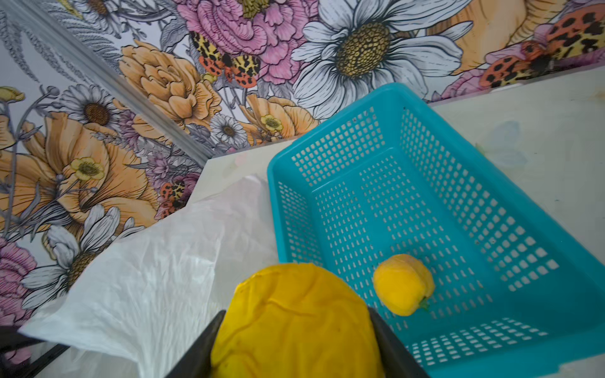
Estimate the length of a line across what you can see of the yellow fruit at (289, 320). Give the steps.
Actual size ≈ 5.2 cm
Edges: (223, 320), (370, 320)
Size in the image = 370 − 223 = 147 px
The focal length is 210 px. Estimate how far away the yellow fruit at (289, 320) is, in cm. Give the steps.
Depth = focal length × actual size / size in the image = 210 × 5.2 / 147 = 7.4 cm
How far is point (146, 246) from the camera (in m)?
0.237
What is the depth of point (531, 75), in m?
0.356
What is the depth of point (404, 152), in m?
0.377
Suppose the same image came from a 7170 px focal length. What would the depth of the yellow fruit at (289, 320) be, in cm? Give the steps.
Depth = focal length × actual size / size in the image = 7170 × 5.2 / 147 = 253.6 cm
